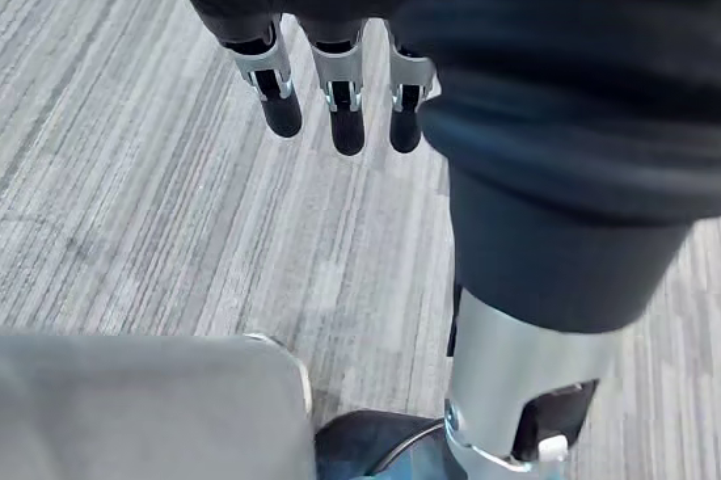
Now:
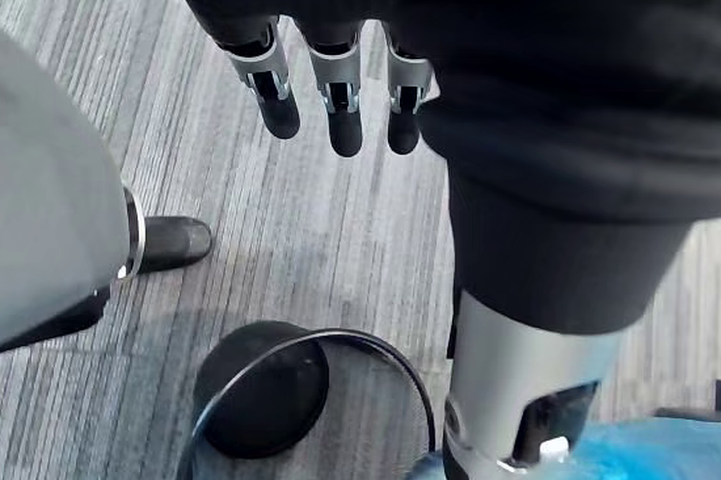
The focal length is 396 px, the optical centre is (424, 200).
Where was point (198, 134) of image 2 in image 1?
[286, 258]
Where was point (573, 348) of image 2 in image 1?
on the gripper
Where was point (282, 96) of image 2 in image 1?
on the gripper
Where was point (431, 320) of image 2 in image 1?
hidden
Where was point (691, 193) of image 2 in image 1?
on the gripper
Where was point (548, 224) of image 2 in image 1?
on the gripper
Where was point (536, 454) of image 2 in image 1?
on the gripper
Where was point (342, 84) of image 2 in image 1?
on the gripper
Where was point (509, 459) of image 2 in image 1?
on the gripper
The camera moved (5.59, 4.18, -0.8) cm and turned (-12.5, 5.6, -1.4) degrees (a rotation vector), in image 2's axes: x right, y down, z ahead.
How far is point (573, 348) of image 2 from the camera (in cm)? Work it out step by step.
Same point in image 1: it moves with the camera, so can't triangulate
Estimated depth ~ 7.2 cm
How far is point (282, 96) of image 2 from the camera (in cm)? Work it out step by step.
Same point in image 1: it moves with the camera, so can't triangulate
Estimated depth ~ 15.2 cm
